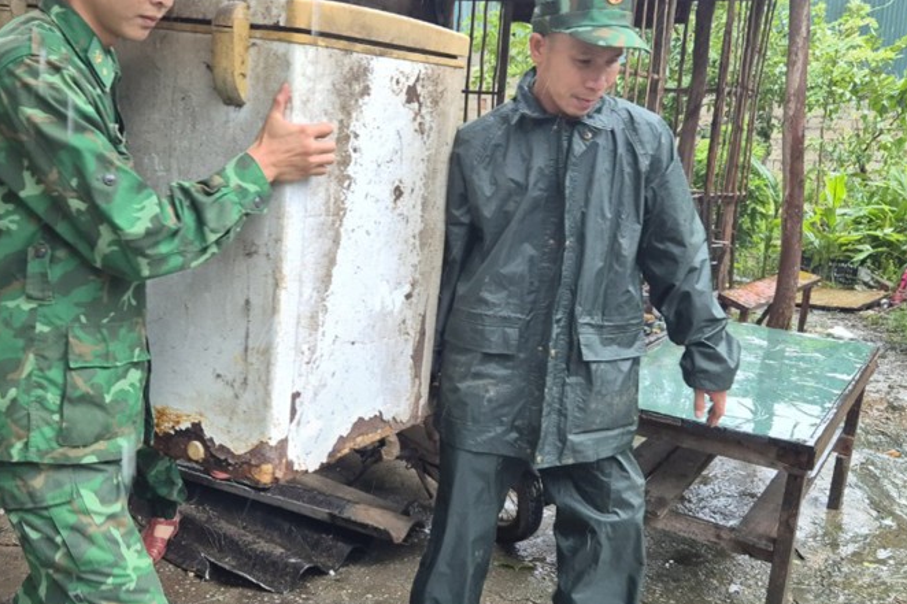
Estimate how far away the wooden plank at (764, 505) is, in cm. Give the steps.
Endpoints: (784, 474), (743, 532)
Real size ≈ 25.1 cm
Size in pixels = sqrt((784 - 743)^2 + (532 - 474)^2) = 71 px
Focal length ≈ 980 px
Depth = focal length * real size / size in pixels = 980 * 25.1 / 71 = 346.5 cm
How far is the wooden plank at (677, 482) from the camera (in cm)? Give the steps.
Endpoints: (702, 452), (647, 521)
Real size ≈ 33.0 cm
Size in pixels = sqrt((702 - 647)^2 + (521 - 452)^2) = 88 px
Depth = focal length * real size / size in pixels = 980 * 33.0 / 88 = 367.5 cm
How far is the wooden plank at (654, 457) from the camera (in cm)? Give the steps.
Endpoints: (673, 442), (643, 474)
Real size ≈ 17.7 cm
Size in pixels = sqrt((673 - 643)^2 + (474 - 442)^2) = 44 px
Depth = focal length * real size / size in pixels = 980 * 17.7 / 44 = 394.2 cm
